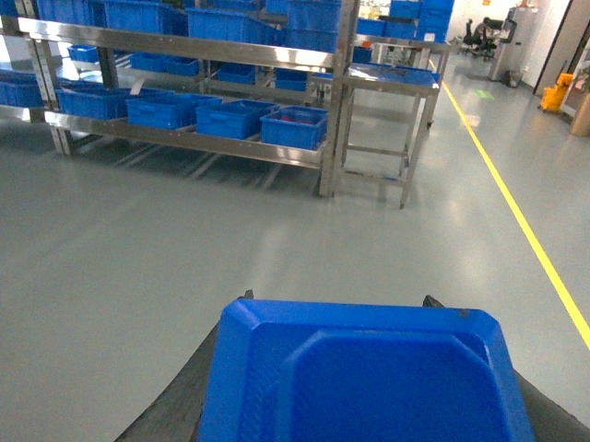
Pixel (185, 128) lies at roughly 95.3 in from the camera.
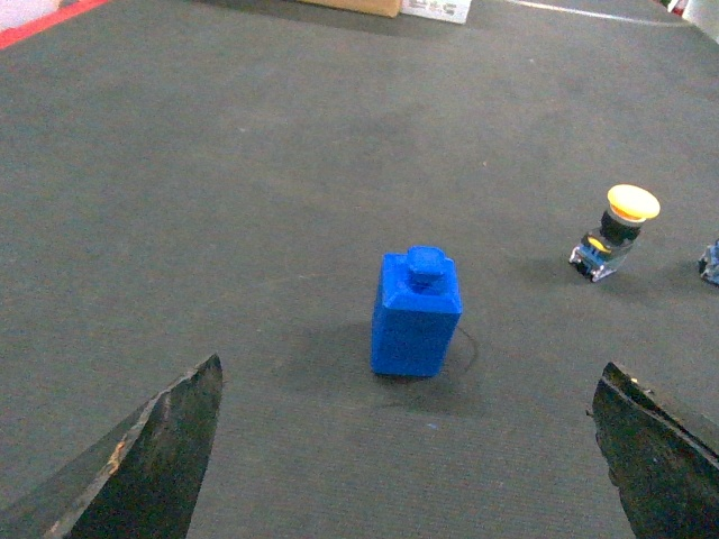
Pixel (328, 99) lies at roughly 24.1 in from the camera.
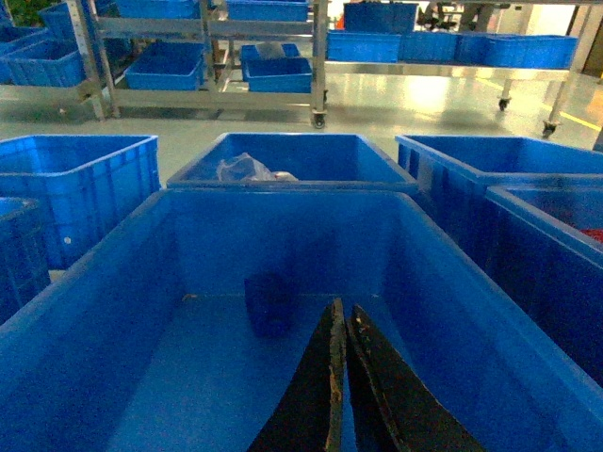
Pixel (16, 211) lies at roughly 16.1 in from the camera.
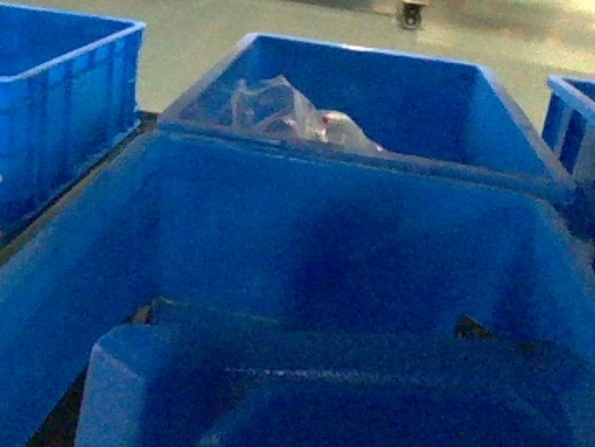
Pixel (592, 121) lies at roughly 30.2 in from the camera.
